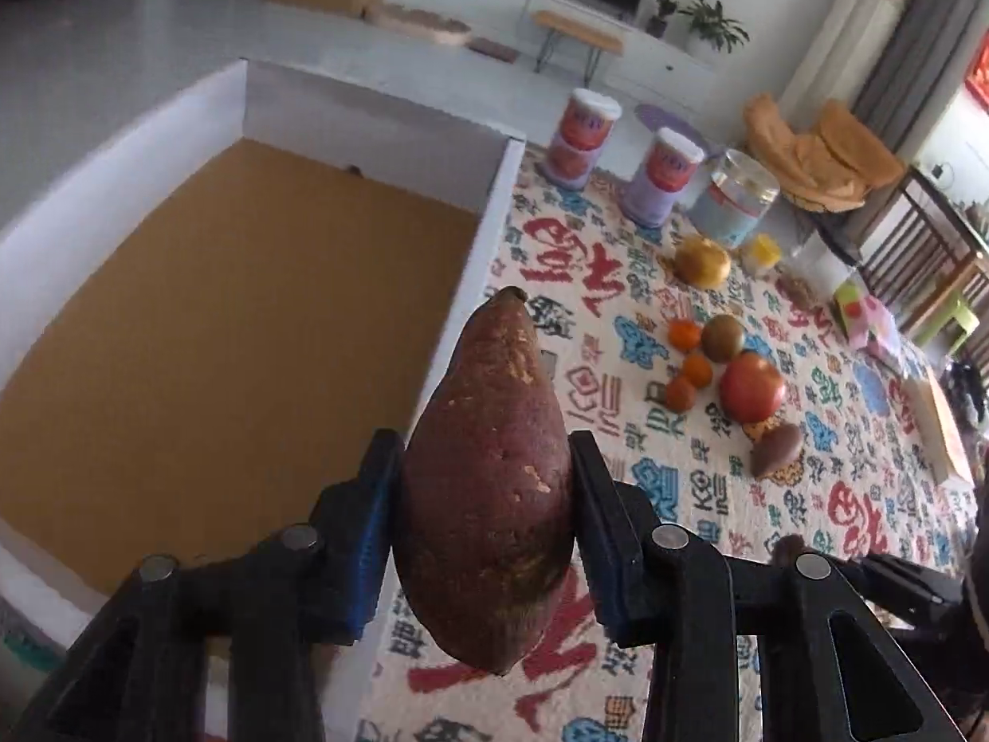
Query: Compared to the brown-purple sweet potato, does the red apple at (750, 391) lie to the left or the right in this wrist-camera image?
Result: right
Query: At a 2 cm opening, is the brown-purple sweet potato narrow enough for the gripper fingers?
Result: no
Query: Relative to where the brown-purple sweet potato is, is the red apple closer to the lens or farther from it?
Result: farther
